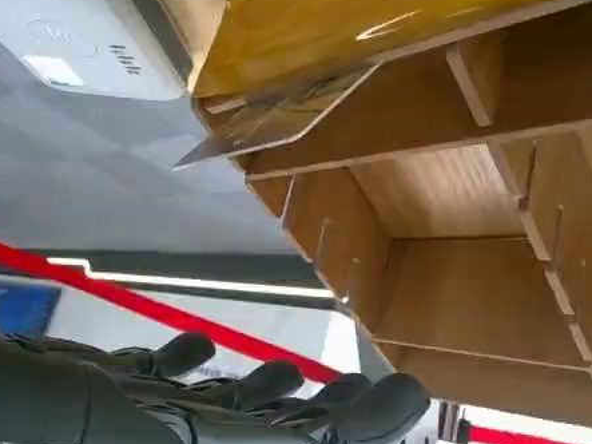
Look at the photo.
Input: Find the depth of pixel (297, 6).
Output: The camera sees pixel (297, 6) at a depth of 18.5 centimetres.
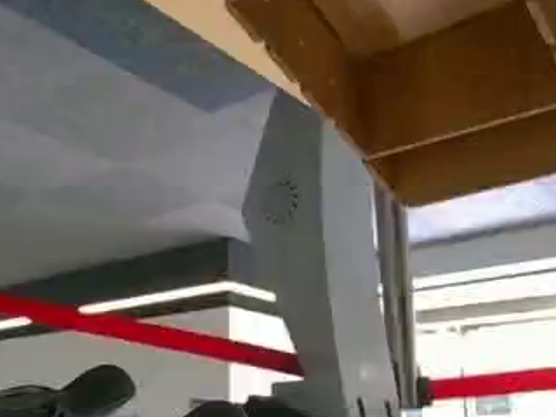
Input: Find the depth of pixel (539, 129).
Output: The camera sees pixel (539, 129) at a depth of 33.6 centimetres.
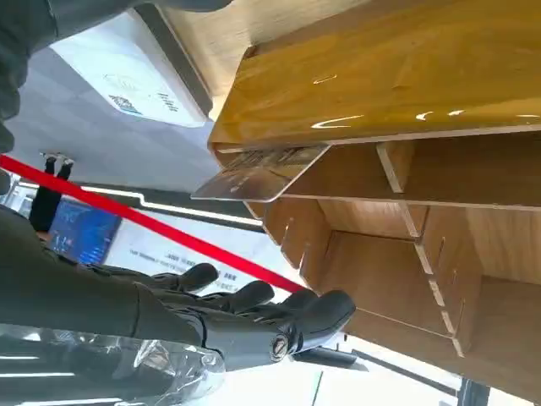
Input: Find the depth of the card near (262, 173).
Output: The camera sees the card near (262, 173) at a depth of 15.0 centimetres.
